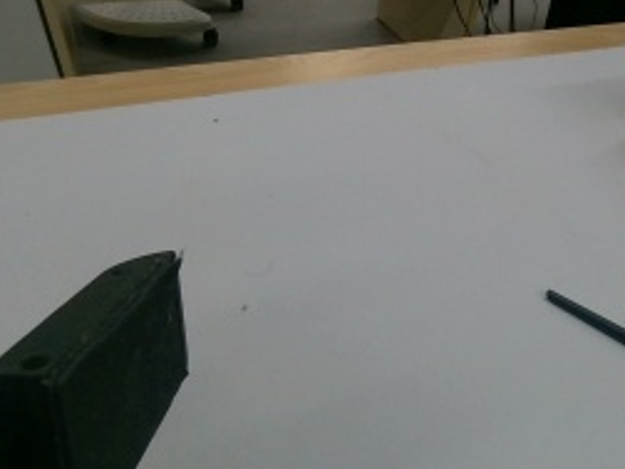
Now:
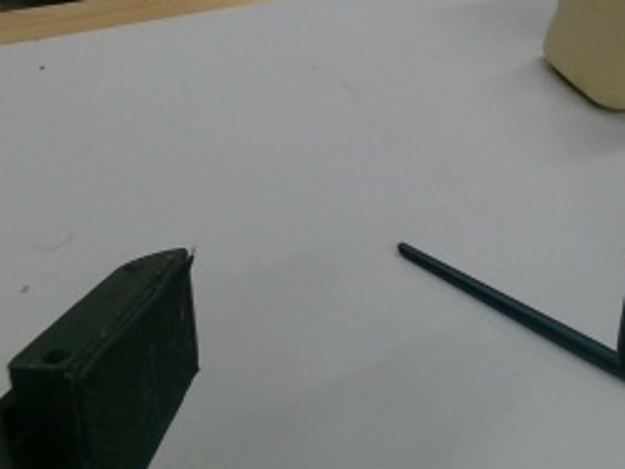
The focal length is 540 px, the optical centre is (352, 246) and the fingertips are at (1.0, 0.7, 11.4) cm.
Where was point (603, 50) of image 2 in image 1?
out of view
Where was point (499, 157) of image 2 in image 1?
[613, 222]
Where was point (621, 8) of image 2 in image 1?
out of view
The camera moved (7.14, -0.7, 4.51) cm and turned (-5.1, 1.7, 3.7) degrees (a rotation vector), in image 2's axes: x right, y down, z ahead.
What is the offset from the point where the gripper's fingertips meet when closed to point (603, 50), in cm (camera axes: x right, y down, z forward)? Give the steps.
Same point in image 1: out of view, so can't triangulate
Estimated depth ≈ 30.3 cm
Right of the camera = (x − centre x) × depth ÷ focal length = (603 − 352) × 30.3 ÷ 540 = 14.1 cm
Down from the camera = (y − centre y) × depth ÷ focal length = (50 − 246) × 30.3 ÷ 540 = -11.0 cm
Offset = (right, down, depth) − fingertips = (14.1, -11.0, 30.3) − (1.0, 0.7, 11.4) = (13.1, -11.7, 18.9) cm
Would the fingertips close on that exact spot? no
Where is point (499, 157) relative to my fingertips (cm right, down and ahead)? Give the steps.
Same point in image 1: (613, 222)
Lens distortion: small
Without the rotation = (613, 222) rotated by (5.1, -1.7, -3.7) degrees = (592, 158)
Parallax in x = 592 − 499 = 93 px
Pixels from centre = 592 − 352 = 240 px
Depth = (focal length × move right − pixels from centre × move ahead) ÷ parallax = (540 × 7.14 − 240 × 4.51) ÷ 93 = (3855.6 − 1082.4) ÷ 93 = 2773.2 ÷ 93 = 29.8 cm
Right of the camera = (x − centre x) × depth ÷ focal length = (499 − 352) × 29.8 ÷ 540 = 8.1 cm
Down from the camera = (y − centre y) × depth ÷ focal length = (157 − 246) × 29.8 ÷ 540 = -4.9 cm
Offset = (right, down, depth) − fingertips = (8.1, -4.9, 29.8) − (1.0, 0.7, 11.4) = (7.1, -5.6, 18.4) cm
Would the fingertips close on that exact spot? no
